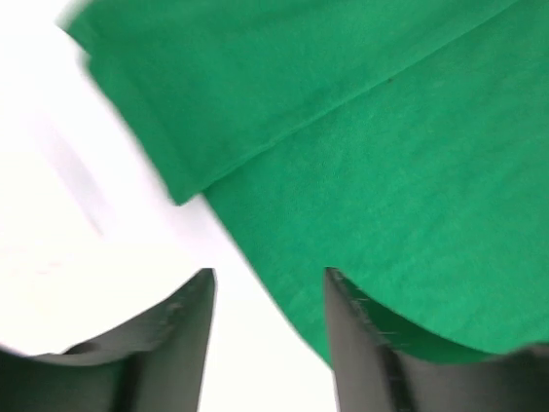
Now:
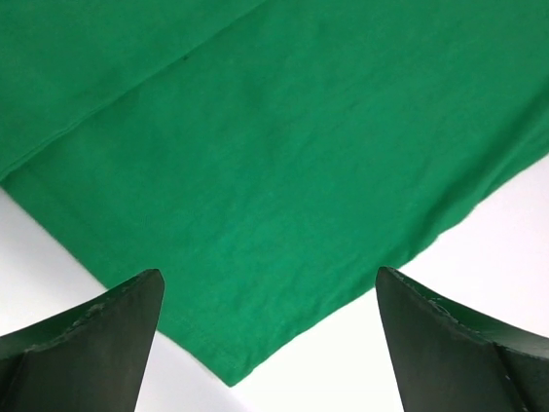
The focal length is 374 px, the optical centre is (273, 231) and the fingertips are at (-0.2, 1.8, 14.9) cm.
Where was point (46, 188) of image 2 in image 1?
[239, 198]
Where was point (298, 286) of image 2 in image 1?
[471, 331]
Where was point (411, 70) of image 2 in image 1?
out of view
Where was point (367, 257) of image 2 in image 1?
out of view
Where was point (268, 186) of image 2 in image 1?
[456, 217]
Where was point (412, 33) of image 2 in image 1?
out of view
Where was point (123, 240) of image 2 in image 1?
[296, 255]
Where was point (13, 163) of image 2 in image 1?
[217, 174]
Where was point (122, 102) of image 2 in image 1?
[320, 122]
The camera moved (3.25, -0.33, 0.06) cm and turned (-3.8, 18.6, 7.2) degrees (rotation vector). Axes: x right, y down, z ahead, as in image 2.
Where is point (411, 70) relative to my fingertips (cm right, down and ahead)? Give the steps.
Same point in image 1: out of view, so can't triangulate
Depth by eye: about 21.0 cm
Right of the camera = (x - centre x) * depth / focal length = (411 - 273) * 21.0 / 374 = 7.7 cm
Down from the camera = (y - centre y) * depth / focal length = (70 - 231) * 21.0 / 374 = -9.0 cm
From the fingertips = (right, down, depth) - fingertips = (7.7, -9.0, 21.0) - (-0.2, 1.8, 14.9) = (7.9, -10.8, 6.1) cm
If I closed now, would that point be between the fingertips? no
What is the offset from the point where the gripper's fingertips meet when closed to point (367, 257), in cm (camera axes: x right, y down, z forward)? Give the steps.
Same point in image 1: out of view, so can't triangulate
Depth by eye: about 26.4 cm
Right of the camera = (x - centre x) * depth / focal length = (367 - 273) * 26.4 / 374 = 6.6 cm
Down from the camera = (y - centre y) * depth / focal length = (257 - 231) * 26.4 / 374 = 1.8 cm
From the fingertips = (right, down, depth) - fingertips = (6.6, 1.8, 26.4) - (-0.2, 1.8, 14.9) = (6.8, 0.0, 11.5) cm
If I closed now, would that point be between the fingertips? no
